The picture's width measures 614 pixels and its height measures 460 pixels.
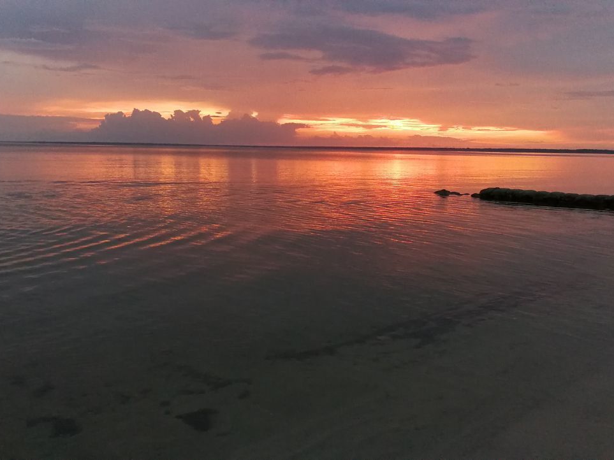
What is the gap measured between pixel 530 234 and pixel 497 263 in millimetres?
6365

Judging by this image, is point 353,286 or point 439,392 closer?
point 439,392

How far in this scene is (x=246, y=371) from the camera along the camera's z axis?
23.3ft

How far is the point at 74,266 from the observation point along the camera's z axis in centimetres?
1251

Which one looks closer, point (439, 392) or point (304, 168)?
point (439, 392)

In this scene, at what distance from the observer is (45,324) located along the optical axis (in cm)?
850

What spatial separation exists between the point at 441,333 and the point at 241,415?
14.8 feet

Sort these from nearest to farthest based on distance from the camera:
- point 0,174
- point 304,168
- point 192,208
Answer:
point 192,208 < point 0,174 < point 304,168

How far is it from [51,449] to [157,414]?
1241 millimetres

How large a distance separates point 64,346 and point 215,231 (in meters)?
11.1

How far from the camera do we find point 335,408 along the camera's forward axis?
624 centimetres

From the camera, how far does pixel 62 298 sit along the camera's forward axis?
9.93 meters

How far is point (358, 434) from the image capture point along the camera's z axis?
5734 millimetres

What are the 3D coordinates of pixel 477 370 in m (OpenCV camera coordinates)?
(2.70, 2.23, 7.51)

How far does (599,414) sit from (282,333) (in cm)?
490

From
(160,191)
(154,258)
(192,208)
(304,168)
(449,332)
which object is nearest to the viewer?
(449,332)

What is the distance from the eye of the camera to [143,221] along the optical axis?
65.9ft

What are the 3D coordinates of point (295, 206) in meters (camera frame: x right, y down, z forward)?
(-0.70, -1.42, 27.46)

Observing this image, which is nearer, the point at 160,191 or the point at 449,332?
the point at 449,332

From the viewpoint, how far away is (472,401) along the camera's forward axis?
21.6 feet

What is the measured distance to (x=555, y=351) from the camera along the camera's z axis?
27.4 ft

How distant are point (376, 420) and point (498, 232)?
1598 cm

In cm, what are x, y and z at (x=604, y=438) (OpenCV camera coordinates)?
(362, 255, 588)
